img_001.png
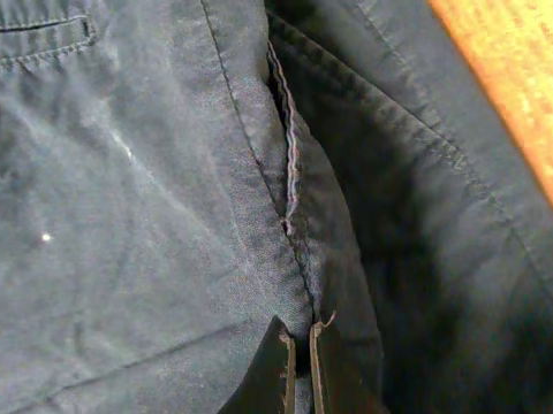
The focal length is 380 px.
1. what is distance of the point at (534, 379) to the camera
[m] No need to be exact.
0.12
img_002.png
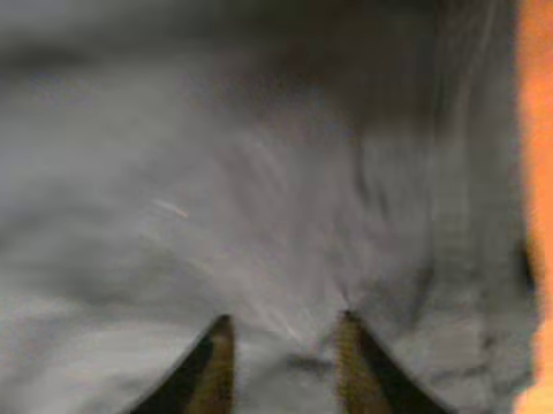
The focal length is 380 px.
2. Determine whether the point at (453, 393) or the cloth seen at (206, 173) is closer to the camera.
cloth seen at (206, 173)
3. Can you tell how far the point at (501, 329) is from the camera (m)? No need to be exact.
0.18
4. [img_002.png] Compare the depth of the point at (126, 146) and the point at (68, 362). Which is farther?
point at (68, 362)
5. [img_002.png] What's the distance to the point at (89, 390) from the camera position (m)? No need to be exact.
0.20
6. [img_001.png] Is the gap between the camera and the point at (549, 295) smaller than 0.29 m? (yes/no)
Yes
